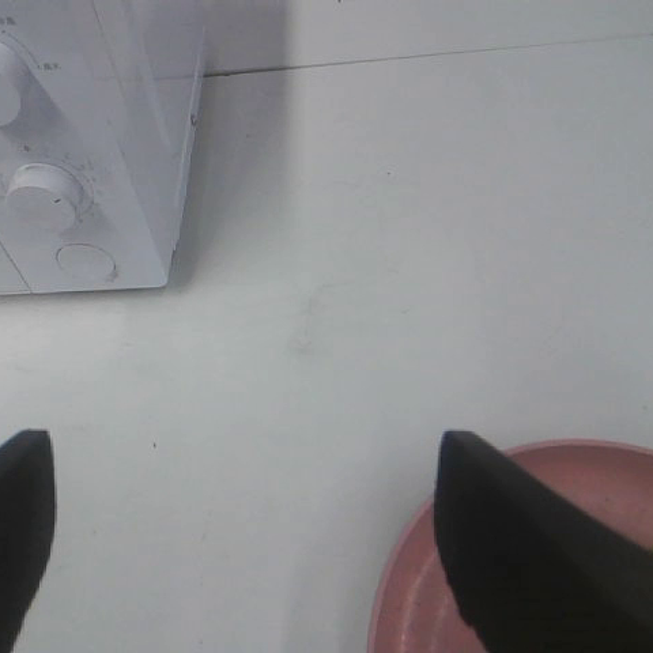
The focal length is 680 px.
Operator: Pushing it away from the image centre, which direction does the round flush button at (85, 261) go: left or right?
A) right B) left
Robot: B
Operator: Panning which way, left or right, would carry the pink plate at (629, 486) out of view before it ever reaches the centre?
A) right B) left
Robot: B
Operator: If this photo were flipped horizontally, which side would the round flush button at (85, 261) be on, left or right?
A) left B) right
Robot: B
